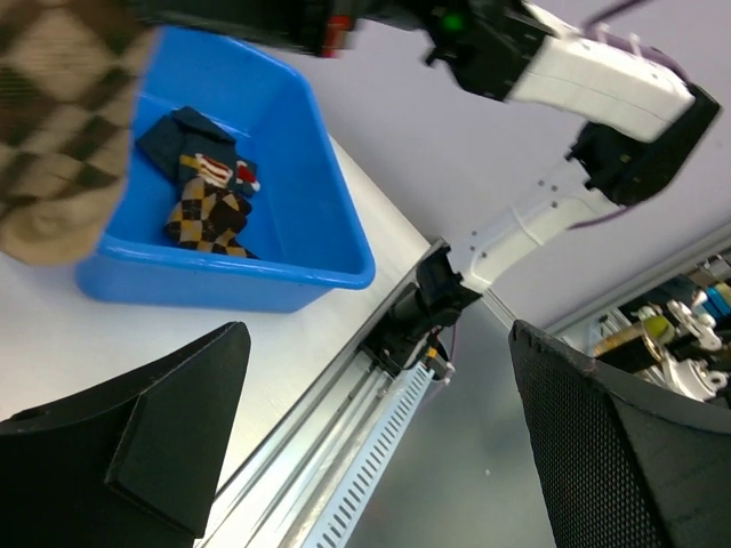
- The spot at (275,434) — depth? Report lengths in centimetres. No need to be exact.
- 46 cm
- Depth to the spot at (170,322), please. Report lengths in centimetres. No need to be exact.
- 46 cm
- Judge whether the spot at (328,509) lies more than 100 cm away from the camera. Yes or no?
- no
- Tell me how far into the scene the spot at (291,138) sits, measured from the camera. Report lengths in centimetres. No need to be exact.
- 65 cm
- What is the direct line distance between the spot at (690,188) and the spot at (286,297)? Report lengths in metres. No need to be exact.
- 0.66 m
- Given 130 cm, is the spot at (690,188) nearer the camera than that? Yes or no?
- yes
